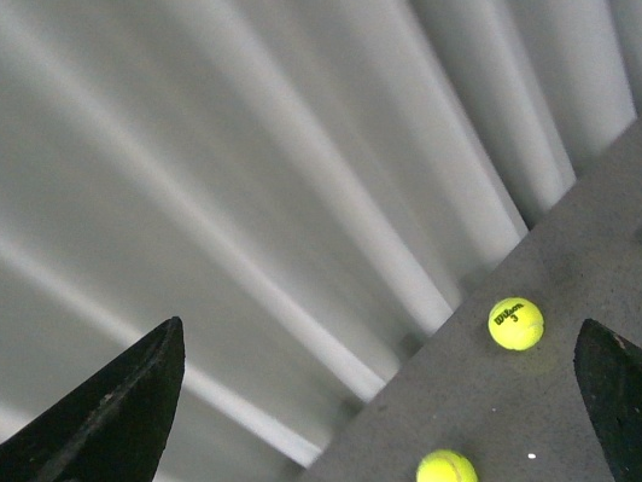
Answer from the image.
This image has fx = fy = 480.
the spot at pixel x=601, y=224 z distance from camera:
0.645 m
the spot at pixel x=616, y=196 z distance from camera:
0.664 m
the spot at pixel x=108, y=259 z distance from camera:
0.489 m
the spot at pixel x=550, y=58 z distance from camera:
0.635 m
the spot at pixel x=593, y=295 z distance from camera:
0.579 m
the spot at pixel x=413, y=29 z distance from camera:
0.514 m
